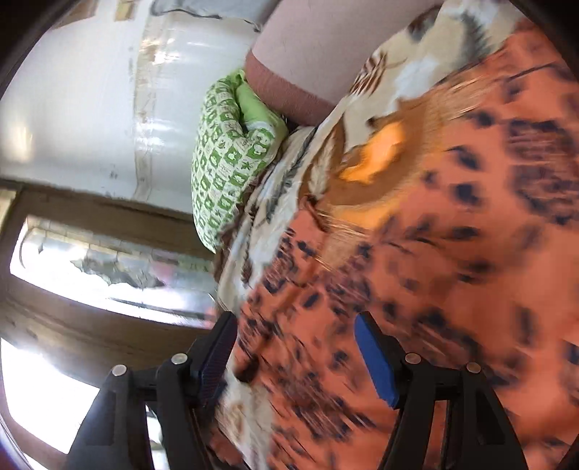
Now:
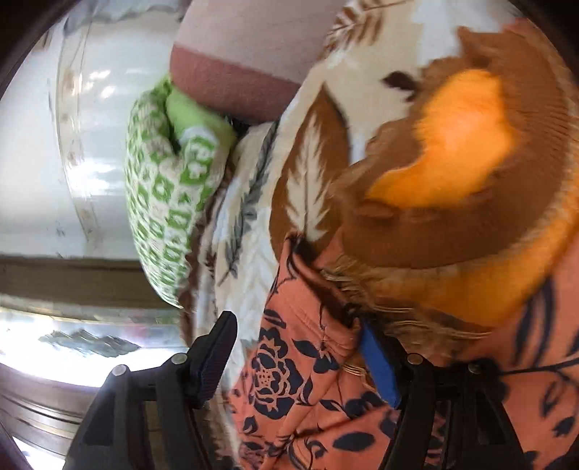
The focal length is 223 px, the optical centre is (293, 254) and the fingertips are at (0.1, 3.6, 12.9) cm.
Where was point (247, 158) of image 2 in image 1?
[292, 148]
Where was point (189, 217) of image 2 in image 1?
[246, 178]
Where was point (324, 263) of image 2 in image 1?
[318, 206]
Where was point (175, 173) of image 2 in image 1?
[244, 148]
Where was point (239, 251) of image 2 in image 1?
[275, 206]
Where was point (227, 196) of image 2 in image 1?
[275, 170]
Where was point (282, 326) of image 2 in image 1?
[290, 237]
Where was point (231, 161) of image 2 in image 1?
[282, 148]
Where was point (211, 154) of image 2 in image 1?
[270, 142]
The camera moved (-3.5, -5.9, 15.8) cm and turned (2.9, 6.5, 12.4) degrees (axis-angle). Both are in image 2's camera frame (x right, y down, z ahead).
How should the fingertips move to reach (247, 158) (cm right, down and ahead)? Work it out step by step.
Match in image 1: (292, 148)
Lens distortion: small
Corrected for the turn = (292, 148) rotated by (-2.9, -6.5, -12.4) degrees = (246, 166)
Disparity in y = 166 - 158 = 8 px, too small to triangulate
Depth ~ 29.6 cm
Right of the camera ~ -6.7 cm
Down from the camera ~ -14.0 cm
From the fingertips = (right, down, depth) - fingertips = (-6.7, -14.0, 29.6) - (0.1, 3.6, 12.9) = (-6.8, -17.6, 16.7) cm
Between the fingers? no
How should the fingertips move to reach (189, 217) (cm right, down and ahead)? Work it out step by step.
Match in image 1: (246, 178)
Lens distortion: too large to triangulate
Depth ~ 29.7 cm
Right of the camera ~ -15.2 cm
Down from the camera ~ -5.5 cm
From the fingertips = (right, down, depth) - fingertips = (-15.2, -5.5, 29.7) - (0.1, 3.6, 12.9) = (-15.3, -9.1, 16.8) cm
Between the fingers? no
